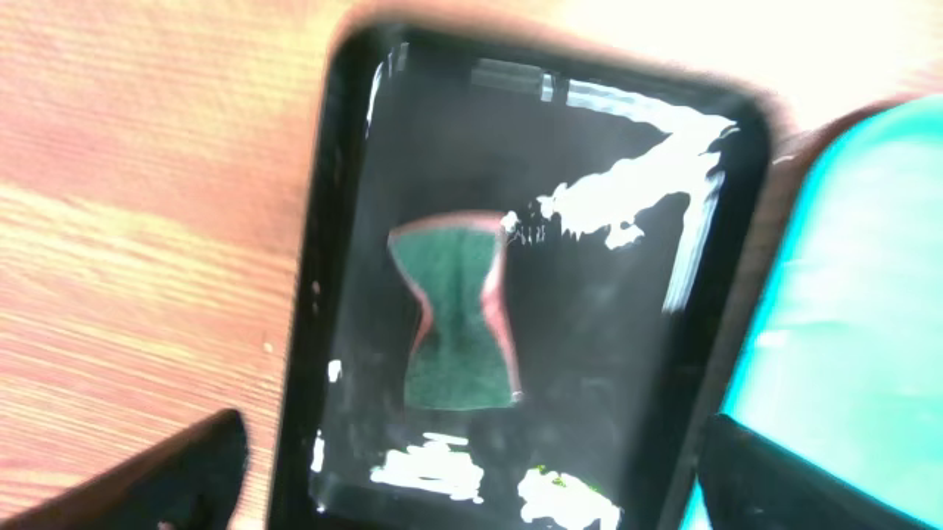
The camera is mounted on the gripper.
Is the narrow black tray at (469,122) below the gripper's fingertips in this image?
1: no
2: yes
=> 1
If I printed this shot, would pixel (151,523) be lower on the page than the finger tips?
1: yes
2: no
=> 1
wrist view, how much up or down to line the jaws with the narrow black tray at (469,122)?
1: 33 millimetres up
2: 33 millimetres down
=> 1
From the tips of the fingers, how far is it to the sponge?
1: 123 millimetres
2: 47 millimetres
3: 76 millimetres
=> 1
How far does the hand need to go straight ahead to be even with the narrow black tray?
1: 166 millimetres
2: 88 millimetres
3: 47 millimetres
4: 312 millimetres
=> 1
